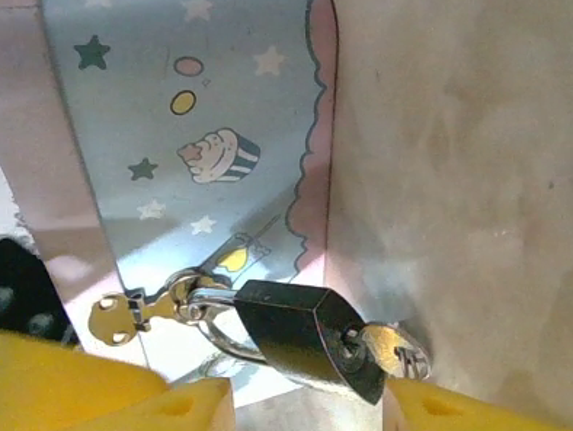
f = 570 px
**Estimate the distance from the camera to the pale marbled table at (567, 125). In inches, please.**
2.5

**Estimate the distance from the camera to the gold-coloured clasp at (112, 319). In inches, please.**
6.3

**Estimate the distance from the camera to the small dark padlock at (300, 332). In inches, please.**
5.1

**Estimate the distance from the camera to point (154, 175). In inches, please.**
5.3

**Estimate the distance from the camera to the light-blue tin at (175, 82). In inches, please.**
4.7

